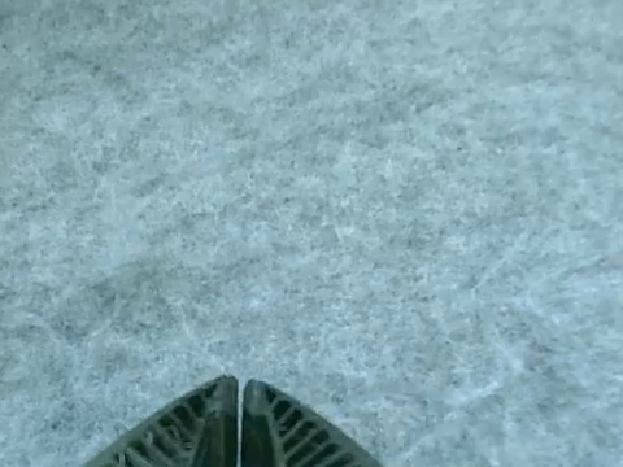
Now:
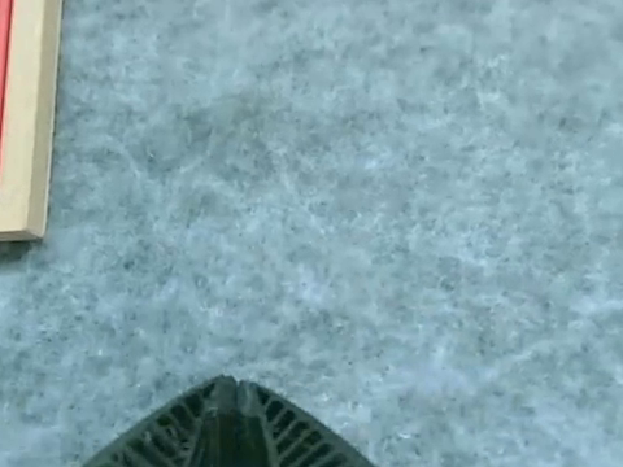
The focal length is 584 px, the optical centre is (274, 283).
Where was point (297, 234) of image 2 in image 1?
[201, 374]
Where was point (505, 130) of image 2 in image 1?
[364, 256]
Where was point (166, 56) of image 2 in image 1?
[74, 236]
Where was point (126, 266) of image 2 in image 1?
[53, 427]
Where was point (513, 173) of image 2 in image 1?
[376, 291]
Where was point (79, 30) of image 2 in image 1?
[0, 225]
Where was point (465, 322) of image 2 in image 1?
[357, 429]
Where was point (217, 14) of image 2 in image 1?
[114, 196]
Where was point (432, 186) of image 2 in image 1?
[311, 313]
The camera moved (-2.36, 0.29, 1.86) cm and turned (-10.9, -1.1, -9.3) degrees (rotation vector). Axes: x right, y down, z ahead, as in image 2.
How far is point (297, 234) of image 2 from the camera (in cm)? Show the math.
Same point in image 1: (201, 374)
Lens distortion: small
With the camera's turn undone = (201, 374) rotated by (10.9, 1.1, 9.3) degrees = (208, 251)
Disparity in x = 208 - 297 = -89 px
Pixels from centre = 208 - 274 = -66 px
Depth = (focal length * move right - pixels from centre * move ahead) / disparity = (584 * (-2.36) - (-66) * 1.86) / (-89) = (-1378.24 - (-122.76)) / (-89) = -1255.48 / (-89) = 14.1 cm
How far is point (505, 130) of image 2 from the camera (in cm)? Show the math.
Same point in image 1: (364, 256)
Lens distortion: small
With the camera's turn undone = (364, 256) rotated by (10.9, 1.1, 9.3) degrees = (390, 159)
Disparity in x = 390 - 505 = -115 px
Pixels from centre = 390 - 274 = 116 px
Depth = (focal length * move right - pixels from centre * move ahead) / disparity = (584 * (-2.36) - 116 * 1.86) / (-115) = (-1378.24 - 215.76) / (-115) = -1594 / (-115) = 13.9 cm
